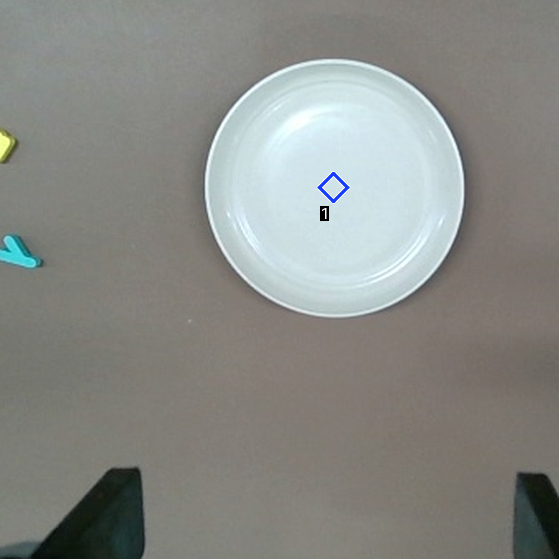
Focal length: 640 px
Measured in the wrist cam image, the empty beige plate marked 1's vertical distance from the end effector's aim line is 7.4 cm up.
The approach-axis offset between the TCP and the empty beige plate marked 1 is 35.1 cm.
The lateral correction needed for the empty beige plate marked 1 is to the left.
